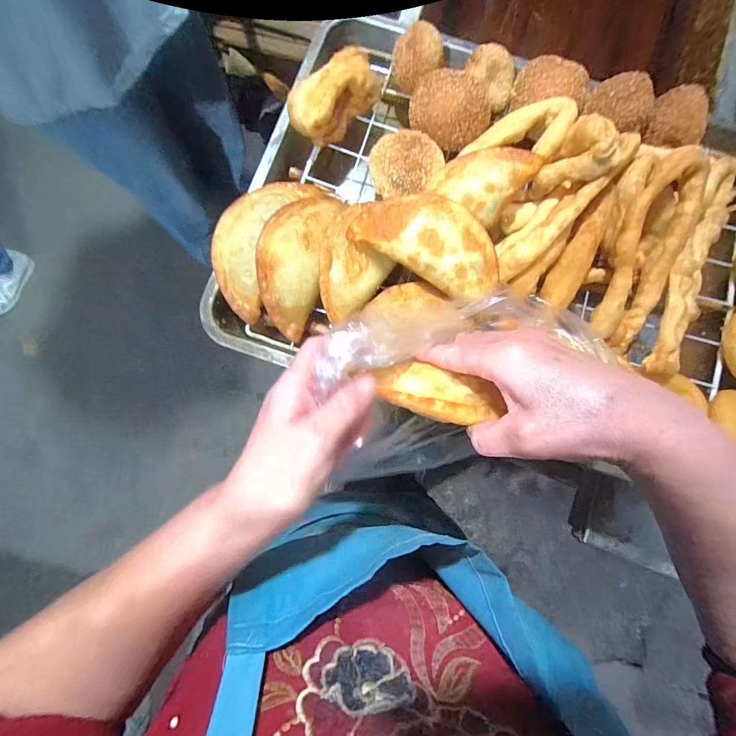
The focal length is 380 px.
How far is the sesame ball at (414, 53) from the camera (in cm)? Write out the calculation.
Edges: (390, 79), (440, 32)
True size ≈ 6.9 cm
Apparent size = sqrt((440 - 390)^2 + (79 - 32)^2) = 69 px
Distance = focal length * true size / apparent size = 380 * 6.9 / 69 = 38.0 cm
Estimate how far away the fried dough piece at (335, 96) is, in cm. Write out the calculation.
Edges: (294, 129), (372, 69)
True size ≈ 9.7 cm
Apparent size = sqrt((372 - 294)^2 + (129 - 69)^2) = 98 px
Distance = focal length * true size / apparent size = 380 * 9.7 / 98 = 37.6 cm
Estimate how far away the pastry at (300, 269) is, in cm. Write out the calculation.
Edges: (329, 194), (287, 339)
True size ≈ 13.9 cm
Apparent size = sqrt((329 - 287)^2 + (339 - 194)^2) = 151 px
Distance = focal length * true size / apparent size = 380 * 13.9 / 151 = 35.0 cm
